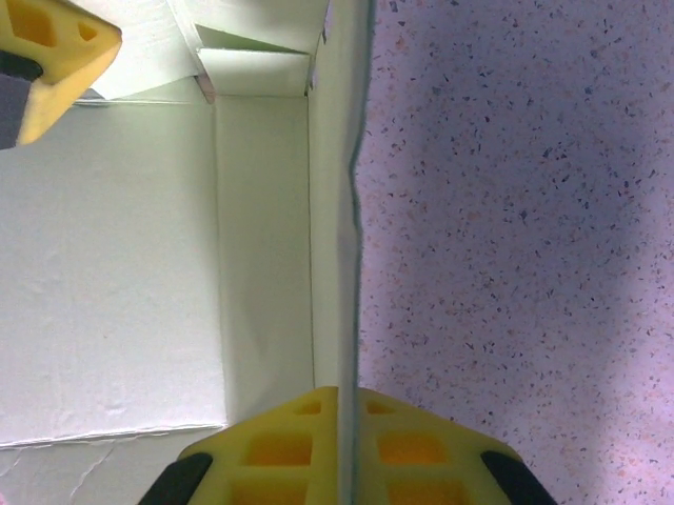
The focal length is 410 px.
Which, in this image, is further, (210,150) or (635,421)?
(635,421)

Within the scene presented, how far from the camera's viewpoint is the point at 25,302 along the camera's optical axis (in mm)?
167

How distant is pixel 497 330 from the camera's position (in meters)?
0.202

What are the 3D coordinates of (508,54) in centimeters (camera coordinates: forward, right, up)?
(18.8, 7.8, 9.4)

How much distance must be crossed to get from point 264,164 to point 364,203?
0.153ft

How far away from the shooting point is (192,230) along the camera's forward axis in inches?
6.73

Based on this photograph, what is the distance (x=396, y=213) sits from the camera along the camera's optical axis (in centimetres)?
18.7

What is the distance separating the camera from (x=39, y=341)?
0.170 metres

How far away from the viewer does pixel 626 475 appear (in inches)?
8.84

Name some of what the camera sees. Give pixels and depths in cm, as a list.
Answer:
- paper box [126,263]: 17.0 cm

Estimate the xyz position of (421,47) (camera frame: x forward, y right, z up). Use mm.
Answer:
(181, 37, 93)

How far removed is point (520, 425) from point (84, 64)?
0.234 m

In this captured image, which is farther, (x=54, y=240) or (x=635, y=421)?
(x=635, y=421)

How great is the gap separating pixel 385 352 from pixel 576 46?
17.1 cm

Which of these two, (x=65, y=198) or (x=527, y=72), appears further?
(x=527, y=72)

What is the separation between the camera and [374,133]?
181 millimetres

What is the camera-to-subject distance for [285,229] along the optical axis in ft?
0.574

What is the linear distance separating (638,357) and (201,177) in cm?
23.9
